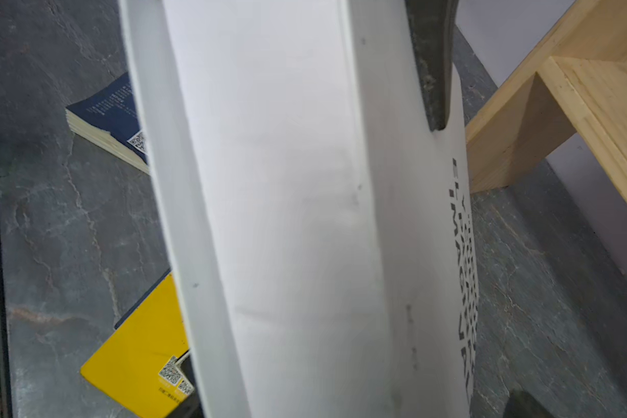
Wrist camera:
**Question:** If a scanner bar swept this photo starting at its right side, which would it pass over later, the thick white book near <312, 190> or the yellow book near <131, 369>? Format: JSON
**Answer:** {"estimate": "the yellow book"}

**Question:** Which way does the yellow book near <131, 369> slide in the picture if it's pulled toward the thick white book near <312, 190>, left or right? Format: JSON
**Answer:** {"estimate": "right"}

**Question:** Suppose a depth sensor read the yellow book near <131, 369> as exactly as far away as the thick white book near <312, 190>, and the reading for the thick white book near <312, 190> was accurate. Was the reading for the yellow book near <131, 369> too high or too low? Format: JSON
**Answer:** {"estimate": "too low"}

